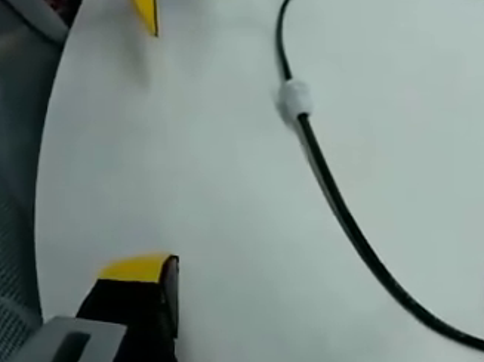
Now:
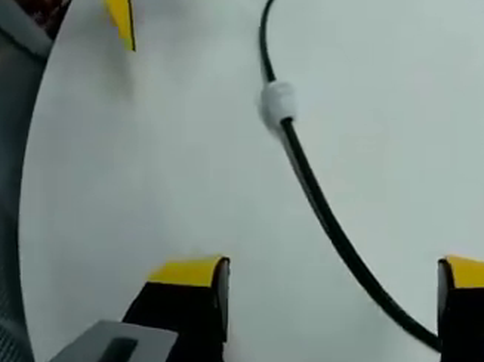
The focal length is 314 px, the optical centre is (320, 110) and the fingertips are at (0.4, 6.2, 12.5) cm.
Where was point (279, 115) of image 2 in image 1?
[296, 111]
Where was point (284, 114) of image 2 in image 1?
[301, 110]
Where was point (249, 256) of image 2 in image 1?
[258, 248]
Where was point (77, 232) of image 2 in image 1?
[91, 216]
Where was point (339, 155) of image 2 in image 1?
[352, 153]
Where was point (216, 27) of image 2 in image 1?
[231, 22]
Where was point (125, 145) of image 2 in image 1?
[142, 132]
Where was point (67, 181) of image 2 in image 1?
[83, 165]
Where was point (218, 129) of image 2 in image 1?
[236, 121]
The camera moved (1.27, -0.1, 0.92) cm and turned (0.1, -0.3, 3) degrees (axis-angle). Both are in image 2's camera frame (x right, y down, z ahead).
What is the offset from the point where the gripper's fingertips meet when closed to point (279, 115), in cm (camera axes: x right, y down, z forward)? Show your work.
Same point in image 1: (296, 111)
Lens distortion: small
Corrected for the turn = (296, 111) rotated by (-0.1, 0.3, -3) degrees = (298, 113)
Shift in x = 298 − 279 = 19 px
Pixels from centre = 298 − 320 = -22 px
Depth = (focal length × move right − pixels from centre × move ahead) / shift = (314 × 1.27 − (-22) × 0.92) / 19 = (398.78 − (-20.24)) / 19 = 419.02 / 19 = 22.1 cm
Right of the camera = (x − centre x) × depth / focal length = (279 − 320) × 22.1 / 314 = -2.9 cm
Down from the camera = (y − centre y) × depth / focal length = (115 − 110) × 22.1 / 314 = 0.4 cm
Offset = (right, down, depth) − fingertips = (-2.9, 0.4, 22.1) − (0.4, 6.2, 12.5) = (-3.3, -5.8, 9.6) cm
Is that point where the fingertips would close? no
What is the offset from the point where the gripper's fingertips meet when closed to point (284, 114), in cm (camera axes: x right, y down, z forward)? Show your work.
Same point in image 1: (301, 110)
Lens distortion: small
Corrected for the turn = (301, 110) rotated by (-0.1, 0.3, -3) degrees = (303, 111)
Shift in x = 303 − 284 = 19 px
Pixels from centre = 303 − 320 = -17 px
Depth = (focal length × move right − pixels from centre × move ahead) / shift = (314 × 1.27 − (-17) × 0.92) / 19 = (398.78 − (-15.64)) / 19 = 414.42 / 19 = 21.8 cm
Right of the camera = (x − centre x) × depth / focal length = (284 − 320) × 21.8 / 314 = -2.5 cm
Down from the camera = (y − centre y) × depth / focal length = (114 − 110) × 21.8 / 314 = 0.3 cm
Offset = (right, down, depth) − fingertips = (-2.5, 0.3, 21.8) − (0.4, 6.2, 12.5) = (-2.9, -5.9, 9.3) cm
Is that point where the fingertips would close? no
